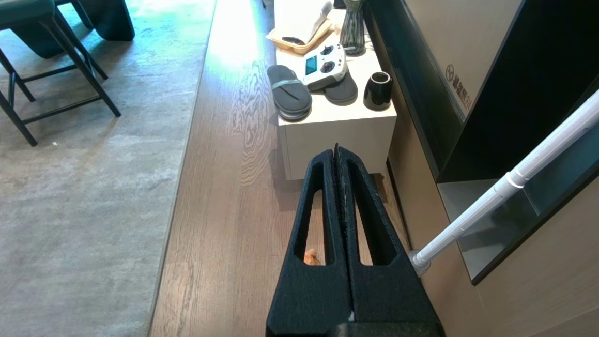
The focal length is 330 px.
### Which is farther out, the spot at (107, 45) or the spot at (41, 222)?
The spot at (107, 45)

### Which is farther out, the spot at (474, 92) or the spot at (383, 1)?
The spot at (383, 1)

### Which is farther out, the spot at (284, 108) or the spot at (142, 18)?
The spot at (142, 18)

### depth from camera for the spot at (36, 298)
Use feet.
4 ft

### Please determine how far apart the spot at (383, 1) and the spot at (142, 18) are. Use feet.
6 ft

